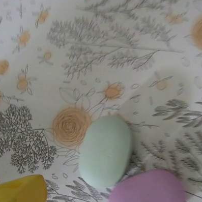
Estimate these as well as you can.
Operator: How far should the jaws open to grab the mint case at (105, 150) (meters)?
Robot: About 0.043 meters.
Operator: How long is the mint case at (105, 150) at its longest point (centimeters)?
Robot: About 6.0 centimeters.
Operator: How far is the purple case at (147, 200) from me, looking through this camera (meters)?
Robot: About 0.145 meters.
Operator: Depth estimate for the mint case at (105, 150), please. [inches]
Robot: About 6.4 inches.
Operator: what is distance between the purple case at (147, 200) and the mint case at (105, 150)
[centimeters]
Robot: About 5.0 centimeters.
